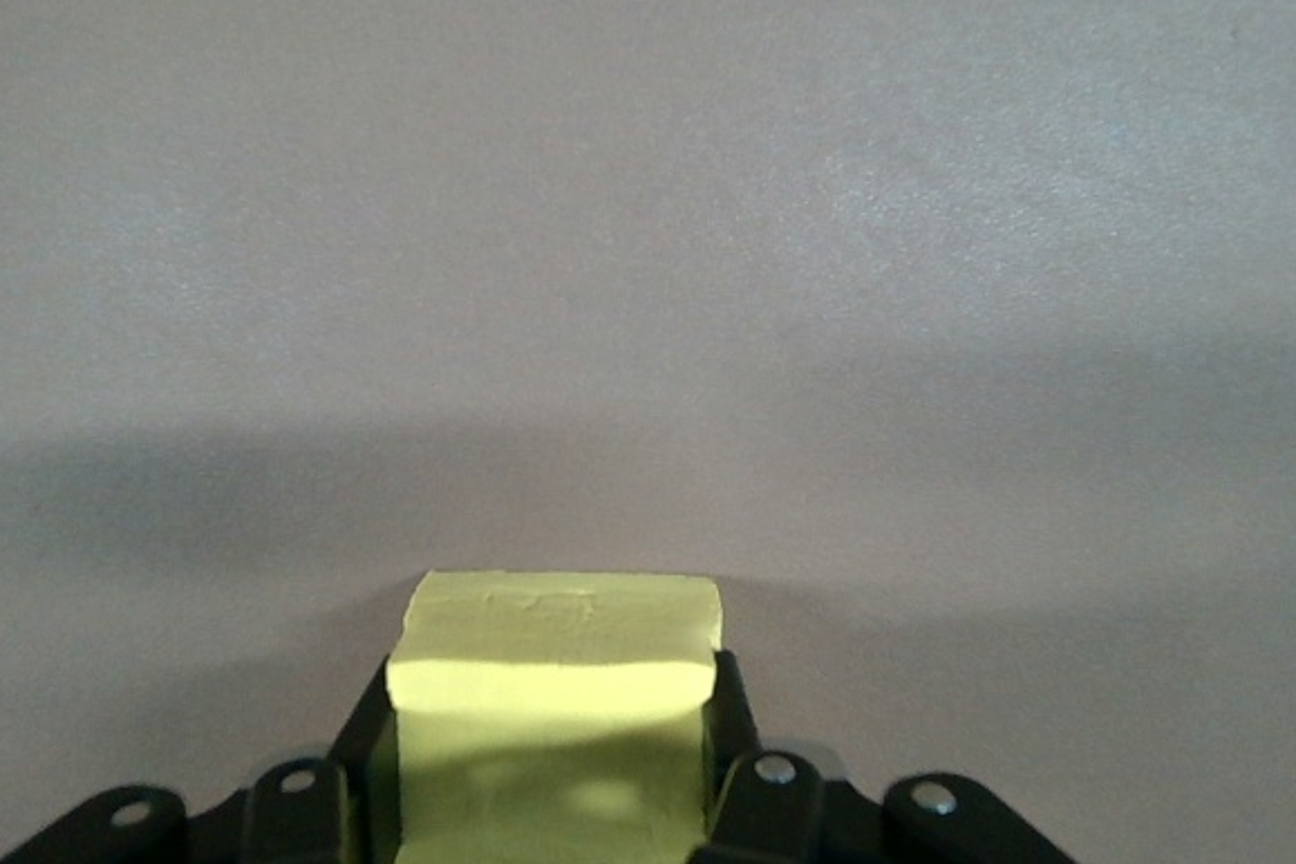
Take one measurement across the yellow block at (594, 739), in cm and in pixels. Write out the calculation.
Real size ≈ 4.7 cm
Edge pixels: (398, 738), (701, 741)
Apparent size = √((701 - 398)² + (741 - 738)²) = 303 px
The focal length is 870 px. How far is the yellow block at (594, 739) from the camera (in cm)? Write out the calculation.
Depth = focal length · real size / apparent size = 870 · 4.7 / 303 = 13.5 cm
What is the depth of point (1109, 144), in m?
0.184
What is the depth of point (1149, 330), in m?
0.185
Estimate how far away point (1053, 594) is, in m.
0.188
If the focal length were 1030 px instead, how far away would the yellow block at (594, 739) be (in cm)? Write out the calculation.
Depth = focal length · real size / apparent size = 1030 · 4.7 / 303 = 16.0 cm
